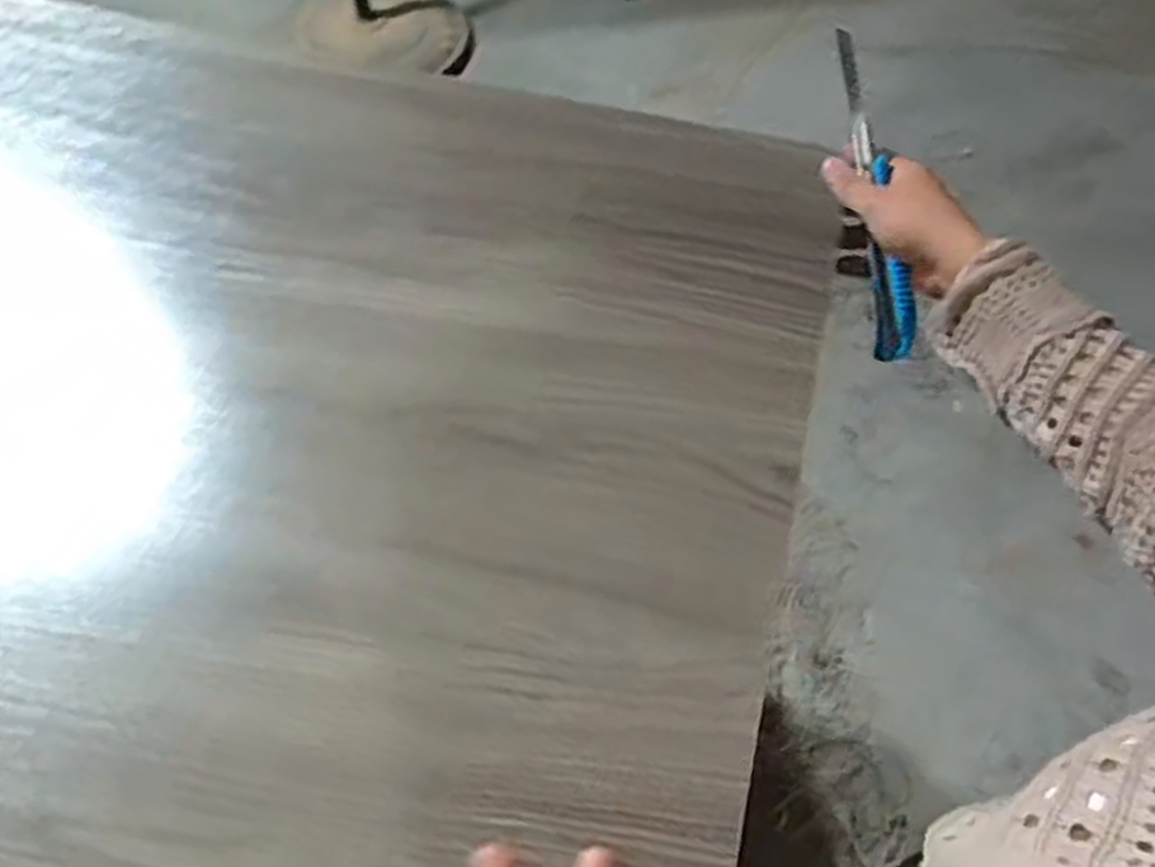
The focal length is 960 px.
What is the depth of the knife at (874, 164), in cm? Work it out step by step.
Edge pixels: (851, 34), (890, 361)
Real size parallel to the image plane ≈ 21.1 cm
Apparent size = √((890 − 851)² + (361 − 34)²) = 329 px
Depth = focal length × real size ÷ apparent size = 960 × 21.1 ÷ 329 = 61.6 cm
